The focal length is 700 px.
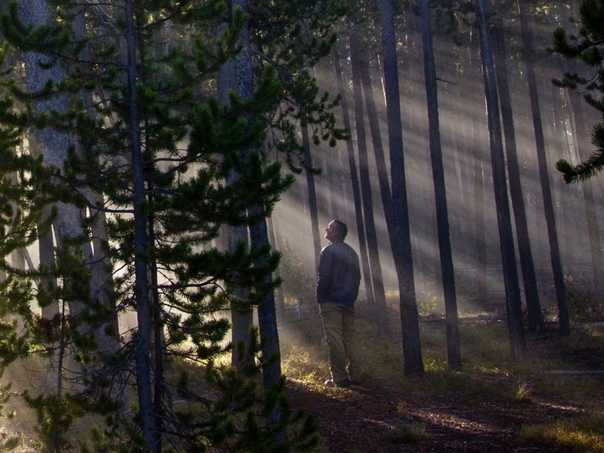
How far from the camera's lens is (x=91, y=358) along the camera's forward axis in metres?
6.29

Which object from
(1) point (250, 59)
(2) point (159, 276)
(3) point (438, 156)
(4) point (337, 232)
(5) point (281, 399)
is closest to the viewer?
(5) point (281, 399)

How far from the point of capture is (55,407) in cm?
627

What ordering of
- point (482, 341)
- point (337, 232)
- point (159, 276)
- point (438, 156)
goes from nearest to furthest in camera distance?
point (337, 232), point (438, 156), point (482, 341), point (159, 276)

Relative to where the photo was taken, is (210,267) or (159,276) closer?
(210,267)

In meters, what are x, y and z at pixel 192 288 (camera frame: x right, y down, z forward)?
(-0.92, 0.52, 5.91)

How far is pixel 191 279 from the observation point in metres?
5.53

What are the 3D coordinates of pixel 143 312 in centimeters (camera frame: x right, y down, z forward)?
(-130, 71, 575)

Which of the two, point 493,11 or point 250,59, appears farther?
point 493,11

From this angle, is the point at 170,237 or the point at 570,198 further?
the point at 570,198

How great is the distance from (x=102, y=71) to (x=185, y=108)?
373 inches

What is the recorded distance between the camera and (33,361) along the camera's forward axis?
16.0 m

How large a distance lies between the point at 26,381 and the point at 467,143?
23986 mm

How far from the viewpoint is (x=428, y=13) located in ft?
48.0

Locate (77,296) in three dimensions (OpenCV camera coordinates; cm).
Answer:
(-177, 55, 554)

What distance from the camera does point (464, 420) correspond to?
10.2 metres

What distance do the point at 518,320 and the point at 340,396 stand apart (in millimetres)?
5656

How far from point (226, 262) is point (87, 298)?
1187 millimetres

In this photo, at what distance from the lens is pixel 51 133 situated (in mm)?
9079

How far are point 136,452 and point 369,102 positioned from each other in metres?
16.4

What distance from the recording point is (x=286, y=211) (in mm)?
48654

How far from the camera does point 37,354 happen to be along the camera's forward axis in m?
6.03

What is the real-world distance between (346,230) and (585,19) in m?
6.37
